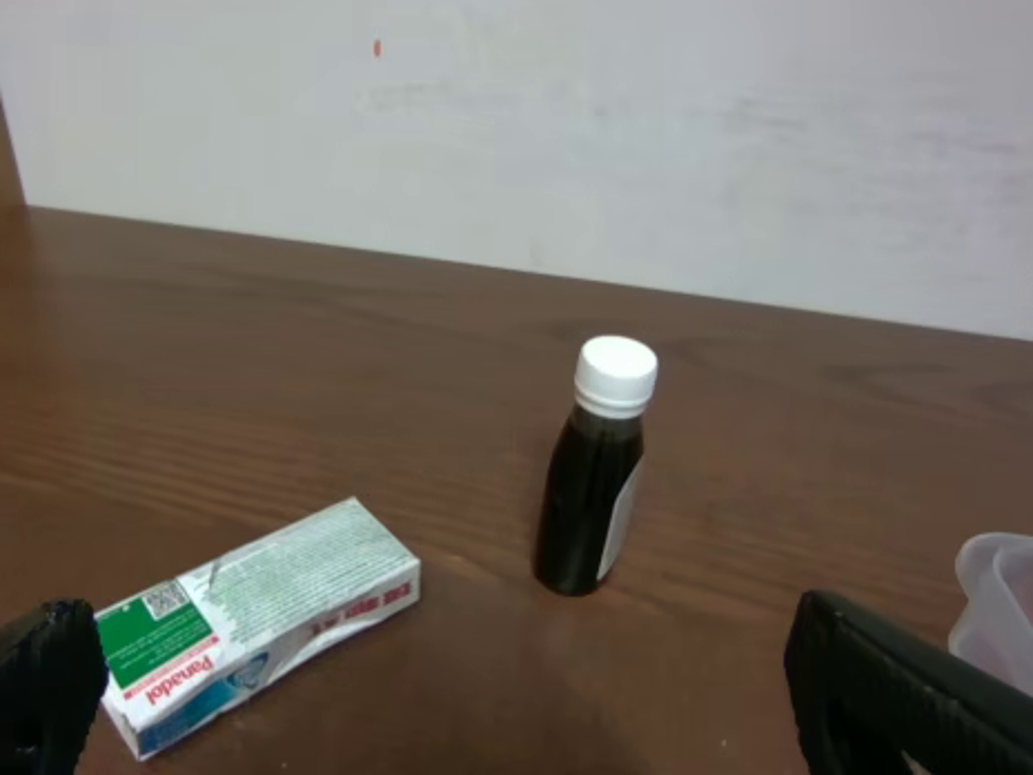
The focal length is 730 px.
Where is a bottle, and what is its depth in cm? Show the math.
Location: (593, 491)
Edges: (553, 457), (636, 474)
Size in pixels = √((636 - 553)² + (474 - 457)²) = 85 px
Real size ≈ 3.3 cm
Distance from the camera = focal length × real size / size in pixels = 730 × 3.3 / 85 = 28.3 cm
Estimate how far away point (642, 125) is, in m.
0.535
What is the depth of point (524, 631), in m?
0.302
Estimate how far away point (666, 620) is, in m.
0.310
